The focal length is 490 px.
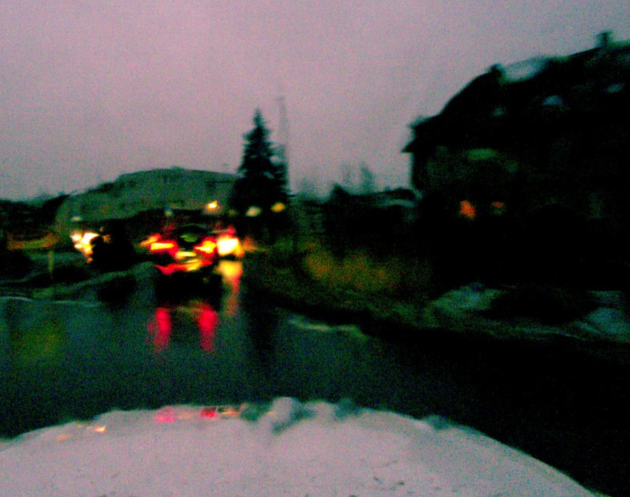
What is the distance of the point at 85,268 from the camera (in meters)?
14.2

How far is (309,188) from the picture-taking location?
28.3m

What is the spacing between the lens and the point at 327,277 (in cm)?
1149

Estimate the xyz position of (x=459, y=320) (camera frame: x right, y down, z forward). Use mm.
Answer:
(1920, 961, 7162)

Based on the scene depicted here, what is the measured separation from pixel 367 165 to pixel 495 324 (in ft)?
54.4

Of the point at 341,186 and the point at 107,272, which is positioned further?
the point at 341,186

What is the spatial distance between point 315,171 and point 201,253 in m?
16.7

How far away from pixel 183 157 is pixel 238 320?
115ft

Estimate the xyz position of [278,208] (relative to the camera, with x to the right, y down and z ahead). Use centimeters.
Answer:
(-231, -240, 2916)

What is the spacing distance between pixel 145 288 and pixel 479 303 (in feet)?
27.4

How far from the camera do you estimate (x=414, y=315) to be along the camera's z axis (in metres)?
7.54

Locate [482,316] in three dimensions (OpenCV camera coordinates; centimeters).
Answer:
(228, 93, 742)

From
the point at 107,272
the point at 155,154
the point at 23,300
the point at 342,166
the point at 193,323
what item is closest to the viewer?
the point at 23,300

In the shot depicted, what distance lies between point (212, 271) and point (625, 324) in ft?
30.4

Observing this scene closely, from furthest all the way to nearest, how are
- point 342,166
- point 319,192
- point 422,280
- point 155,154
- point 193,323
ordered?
1. point 155,154
2. point 319,192
3. point 342,166
4. point 193,323
5. point 422,280

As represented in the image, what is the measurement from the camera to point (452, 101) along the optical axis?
989 cm

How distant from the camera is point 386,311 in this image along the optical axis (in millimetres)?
8008

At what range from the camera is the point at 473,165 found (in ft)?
33.1

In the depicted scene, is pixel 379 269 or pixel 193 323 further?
pixel 193 323

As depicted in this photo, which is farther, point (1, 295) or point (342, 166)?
point (342, 166)

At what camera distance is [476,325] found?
6811 millimetres

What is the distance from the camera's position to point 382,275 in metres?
10.1

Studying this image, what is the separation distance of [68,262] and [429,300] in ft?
35.9
